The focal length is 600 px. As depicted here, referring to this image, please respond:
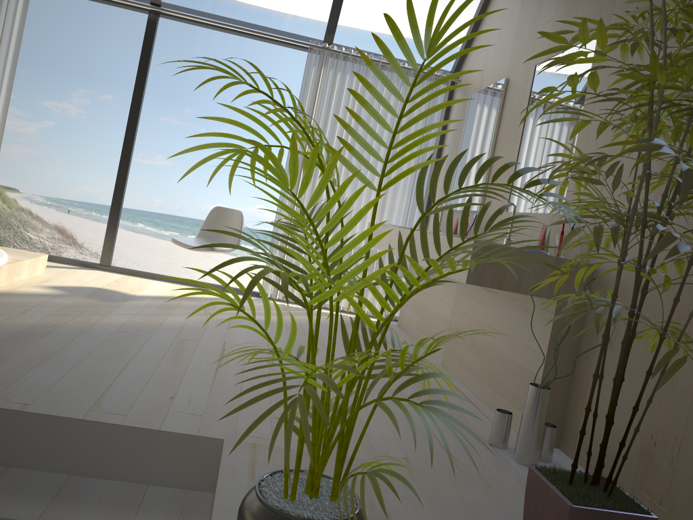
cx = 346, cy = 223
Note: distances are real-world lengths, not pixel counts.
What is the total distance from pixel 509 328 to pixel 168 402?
1577mm

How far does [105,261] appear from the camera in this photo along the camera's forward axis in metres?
4.69

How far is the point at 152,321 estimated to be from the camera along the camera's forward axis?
3.29 metres

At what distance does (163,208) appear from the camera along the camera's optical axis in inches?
574

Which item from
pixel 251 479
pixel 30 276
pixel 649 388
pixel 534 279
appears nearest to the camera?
pixel 251 479

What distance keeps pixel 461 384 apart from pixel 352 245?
2426mm

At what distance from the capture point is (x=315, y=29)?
15.0 m

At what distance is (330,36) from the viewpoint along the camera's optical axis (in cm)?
481

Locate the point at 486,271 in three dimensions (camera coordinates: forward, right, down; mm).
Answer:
(2403, 561, 189)

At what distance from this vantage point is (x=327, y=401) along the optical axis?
1.13 metres

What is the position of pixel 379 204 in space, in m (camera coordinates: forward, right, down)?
(4.89, 0.27, -0.16)

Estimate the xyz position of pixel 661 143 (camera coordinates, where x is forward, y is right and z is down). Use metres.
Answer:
(1.03, 0.54, -0.14)

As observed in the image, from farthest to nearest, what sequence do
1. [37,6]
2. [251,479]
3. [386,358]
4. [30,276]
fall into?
[37,6]
[30,276]
[251,479]
[386,358]

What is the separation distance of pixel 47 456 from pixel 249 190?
1333 centimetres

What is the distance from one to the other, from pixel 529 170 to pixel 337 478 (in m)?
0.74

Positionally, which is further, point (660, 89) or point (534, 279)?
point (534, 279)

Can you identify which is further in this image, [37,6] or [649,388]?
[37,6]

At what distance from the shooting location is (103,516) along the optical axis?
5.37 feet

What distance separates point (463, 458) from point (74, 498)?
1.27m

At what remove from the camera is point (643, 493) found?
1945 millimetres

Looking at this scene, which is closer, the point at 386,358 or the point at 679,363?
the point at 386,358

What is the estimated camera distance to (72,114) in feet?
44.6

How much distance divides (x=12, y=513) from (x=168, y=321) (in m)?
1.81
